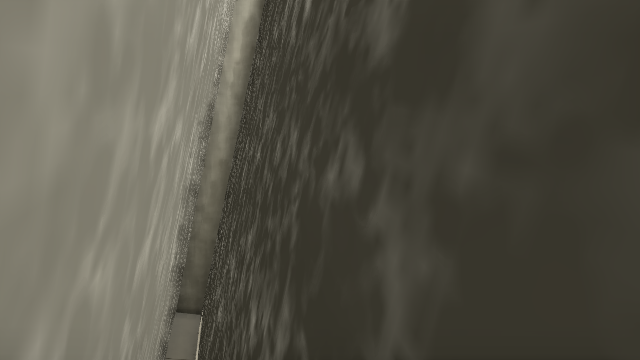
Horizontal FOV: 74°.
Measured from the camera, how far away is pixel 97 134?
0.347ft

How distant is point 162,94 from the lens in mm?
201

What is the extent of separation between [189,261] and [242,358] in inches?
51.75

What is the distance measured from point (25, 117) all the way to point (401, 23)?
170 millimetres

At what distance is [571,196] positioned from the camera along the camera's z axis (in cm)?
8.8

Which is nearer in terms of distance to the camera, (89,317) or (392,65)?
(89,317)

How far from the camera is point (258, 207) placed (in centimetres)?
58.7

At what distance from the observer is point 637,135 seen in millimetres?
77

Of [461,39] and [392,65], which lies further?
[392,65]

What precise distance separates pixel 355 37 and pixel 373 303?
0.172 m

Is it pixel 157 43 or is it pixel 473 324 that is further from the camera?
pixel 157 43

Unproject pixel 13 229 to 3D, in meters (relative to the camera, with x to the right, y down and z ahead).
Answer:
(-0.049, 0.008, 0.068)

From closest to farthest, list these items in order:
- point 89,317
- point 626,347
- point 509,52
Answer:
point 626,347 → point 509,52 → point 89,317

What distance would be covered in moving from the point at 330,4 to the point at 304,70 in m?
0.081

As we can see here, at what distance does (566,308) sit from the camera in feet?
0.276

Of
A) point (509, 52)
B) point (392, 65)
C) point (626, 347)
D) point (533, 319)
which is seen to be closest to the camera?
point (626, 347)

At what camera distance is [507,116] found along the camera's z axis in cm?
11.3

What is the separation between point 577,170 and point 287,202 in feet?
1.025

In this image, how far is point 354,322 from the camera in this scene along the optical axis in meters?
0.186

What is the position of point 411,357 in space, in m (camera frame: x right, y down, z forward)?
(0.029, 0.056, 0.136)

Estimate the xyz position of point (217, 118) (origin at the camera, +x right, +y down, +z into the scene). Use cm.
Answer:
(-38.4, -23.0, 160.1)

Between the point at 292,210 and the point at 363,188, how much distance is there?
161 mm

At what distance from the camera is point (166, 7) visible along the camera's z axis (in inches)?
6.57
